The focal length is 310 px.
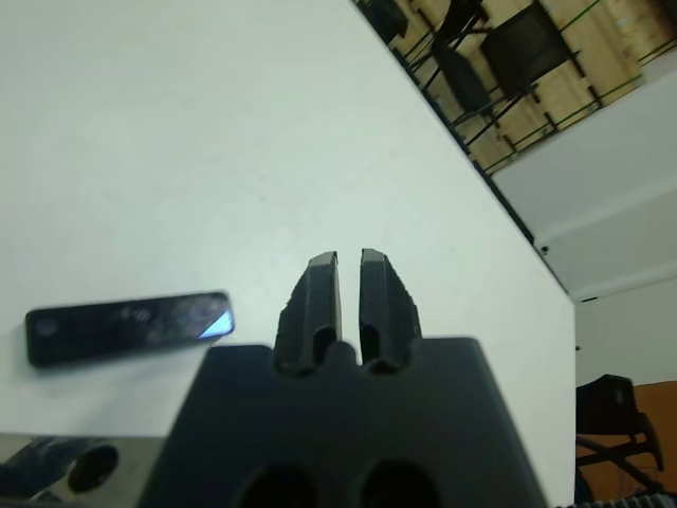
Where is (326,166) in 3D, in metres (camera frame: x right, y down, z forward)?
(-0.023, -0.105, 0.315)

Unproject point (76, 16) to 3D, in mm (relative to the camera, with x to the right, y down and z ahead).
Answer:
(-192, -179, 209)

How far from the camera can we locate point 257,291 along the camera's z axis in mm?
222

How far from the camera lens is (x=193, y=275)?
7.83 inches

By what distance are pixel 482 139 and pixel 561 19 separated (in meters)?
0.795

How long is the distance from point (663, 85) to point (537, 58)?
71.7 centimetres

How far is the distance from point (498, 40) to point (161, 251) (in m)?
2.394

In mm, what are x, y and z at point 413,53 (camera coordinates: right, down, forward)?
(439, -1507, 2162)

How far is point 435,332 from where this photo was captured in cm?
32.8

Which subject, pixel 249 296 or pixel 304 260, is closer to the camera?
pixel 249 296

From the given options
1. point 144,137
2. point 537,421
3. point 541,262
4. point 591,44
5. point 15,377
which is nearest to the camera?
point 15,377

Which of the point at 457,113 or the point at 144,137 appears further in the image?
the point at 457,113

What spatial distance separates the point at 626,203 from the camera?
6.866 ft

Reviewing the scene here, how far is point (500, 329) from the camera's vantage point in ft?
1.355

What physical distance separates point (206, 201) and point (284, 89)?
0.553 feet

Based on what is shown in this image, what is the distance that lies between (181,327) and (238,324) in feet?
0.127

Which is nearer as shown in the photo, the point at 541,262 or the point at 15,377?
the point at 15,377

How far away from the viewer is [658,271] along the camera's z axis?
7.145 feet

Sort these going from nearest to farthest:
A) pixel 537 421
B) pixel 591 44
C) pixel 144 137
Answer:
pixel 144 137
pixel 537 421
pixel 591 44

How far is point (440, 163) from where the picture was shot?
1.567ft

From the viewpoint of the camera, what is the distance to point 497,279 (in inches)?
18.01

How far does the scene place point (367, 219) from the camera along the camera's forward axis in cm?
32.5

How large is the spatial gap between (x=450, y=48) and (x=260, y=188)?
210.5cm
